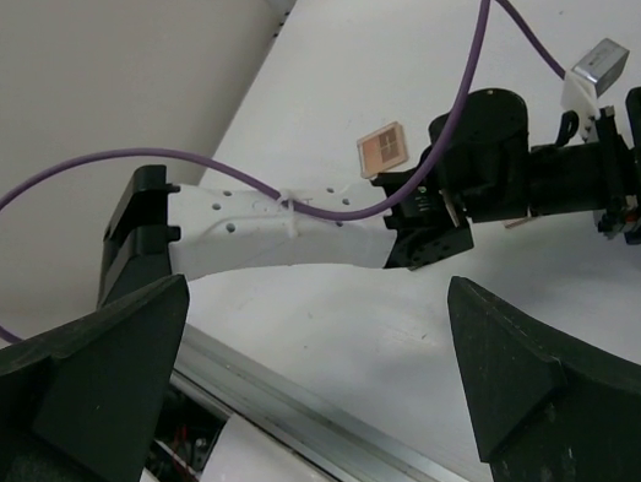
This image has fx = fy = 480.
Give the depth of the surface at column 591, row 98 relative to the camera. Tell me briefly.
The depth is 15 inches.

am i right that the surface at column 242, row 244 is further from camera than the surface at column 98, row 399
yes

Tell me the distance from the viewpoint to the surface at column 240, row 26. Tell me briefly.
Estimated at 39 inches.

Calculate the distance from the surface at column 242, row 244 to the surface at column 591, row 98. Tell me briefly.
Close to 12 inches.

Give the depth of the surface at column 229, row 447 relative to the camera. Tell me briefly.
Roughly 24 inches from the viewpoint.

